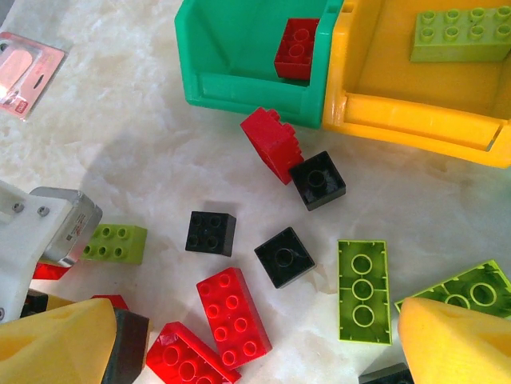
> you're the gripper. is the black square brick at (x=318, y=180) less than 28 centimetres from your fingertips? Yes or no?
yes
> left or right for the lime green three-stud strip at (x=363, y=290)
My answer: right.
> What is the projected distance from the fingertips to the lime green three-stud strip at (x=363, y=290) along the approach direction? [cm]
Something like 8.8 centimetres.
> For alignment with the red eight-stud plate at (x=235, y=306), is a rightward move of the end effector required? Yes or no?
no
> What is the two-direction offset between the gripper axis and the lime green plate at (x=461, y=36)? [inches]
To center the lime green plate at (x=461, y=36) on the tool axis, the gripper moves 5.9 inches right and 3.1 inches up.
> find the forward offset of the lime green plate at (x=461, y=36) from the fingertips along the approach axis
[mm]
That'd be 186 millimetres.
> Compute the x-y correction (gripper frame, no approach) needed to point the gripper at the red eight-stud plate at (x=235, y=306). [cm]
To center the red eight-stud plate at (x=235, y=306) on the tool axis, the gripper moves 1.4 centimetres left and 9.2 centimetres down.
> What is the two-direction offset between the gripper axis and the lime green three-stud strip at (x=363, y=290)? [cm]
The gripper should go 7.0 centimetres right and 7.1 centimetres down.
